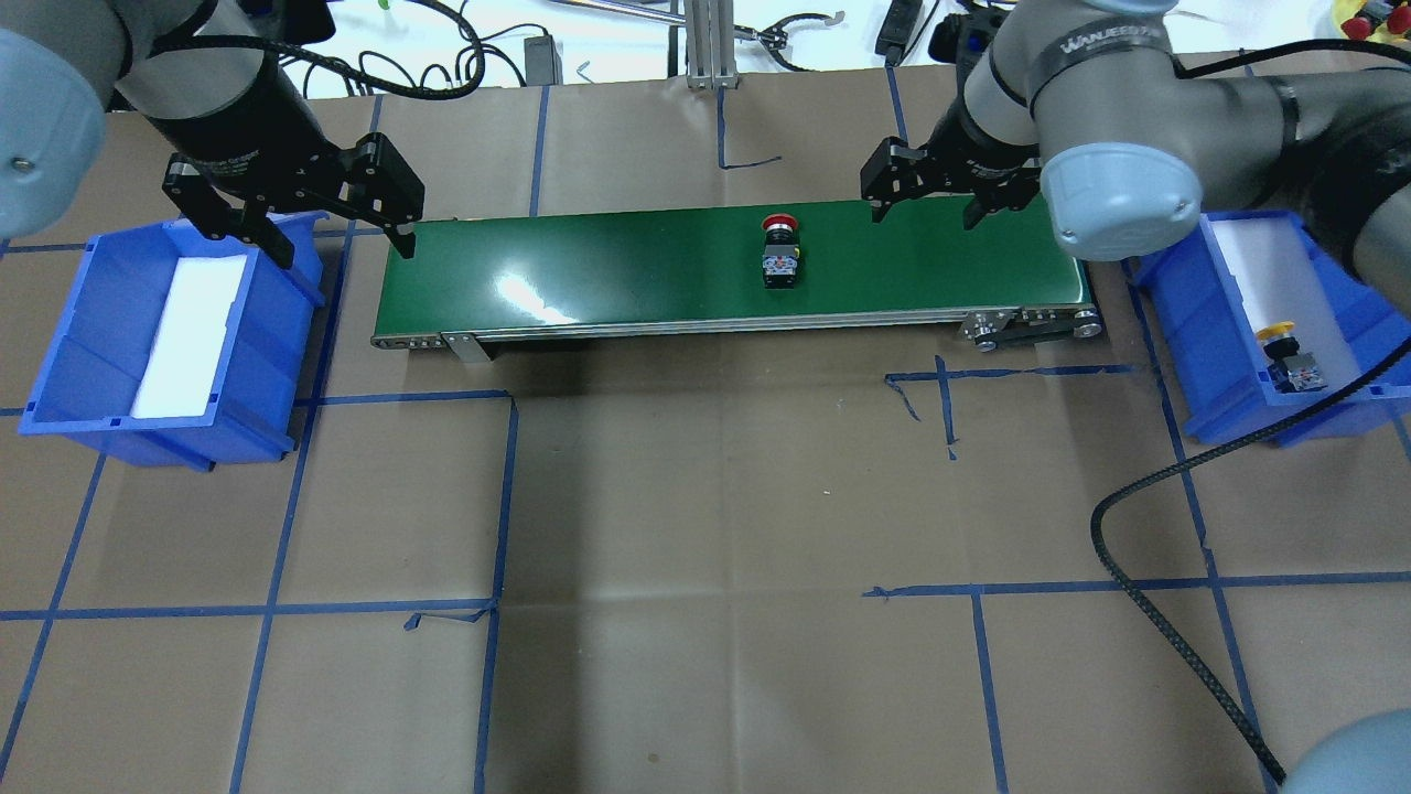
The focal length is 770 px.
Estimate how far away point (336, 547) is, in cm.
83.1
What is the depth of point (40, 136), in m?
0.272
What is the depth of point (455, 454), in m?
0.868
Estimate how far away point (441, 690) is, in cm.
76.7
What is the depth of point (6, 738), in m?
0.768
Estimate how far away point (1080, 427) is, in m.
0.839
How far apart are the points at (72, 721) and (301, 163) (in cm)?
68.6
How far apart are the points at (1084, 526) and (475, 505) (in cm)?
64.4
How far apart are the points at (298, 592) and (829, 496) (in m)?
0.571
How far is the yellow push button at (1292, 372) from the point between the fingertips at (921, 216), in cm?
43.2
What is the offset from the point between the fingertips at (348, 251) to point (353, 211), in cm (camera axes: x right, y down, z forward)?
3.5, -1.4, -6.8
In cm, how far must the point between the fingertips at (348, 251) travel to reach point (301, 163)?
12.2
